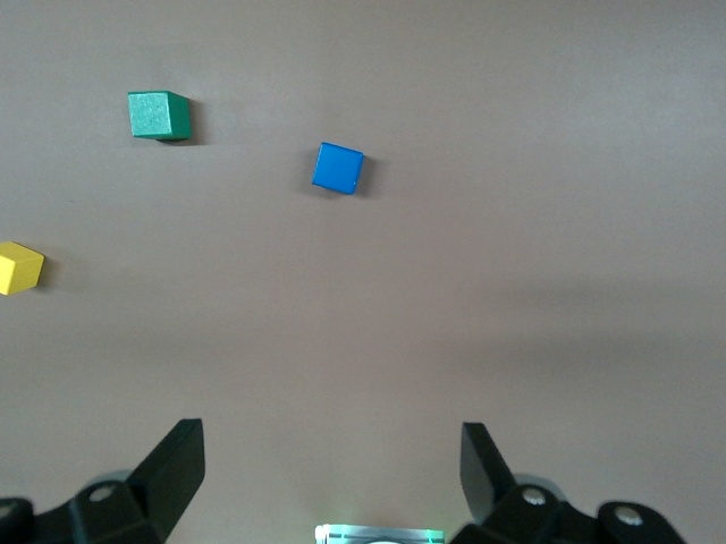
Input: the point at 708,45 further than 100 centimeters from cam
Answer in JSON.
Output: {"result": false}
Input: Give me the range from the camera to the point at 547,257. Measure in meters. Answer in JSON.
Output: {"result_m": 0.562}
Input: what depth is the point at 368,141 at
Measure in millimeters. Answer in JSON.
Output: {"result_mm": 544}
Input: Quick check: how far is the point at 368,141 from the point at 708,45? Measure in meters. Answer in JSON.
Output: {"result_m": 0.404}
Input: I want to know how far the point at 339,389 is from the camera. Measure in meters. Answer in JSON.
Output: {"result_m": 0.618}
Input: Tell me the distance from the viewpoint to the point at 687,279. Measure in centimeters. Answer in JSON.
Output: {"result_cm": 55.7}
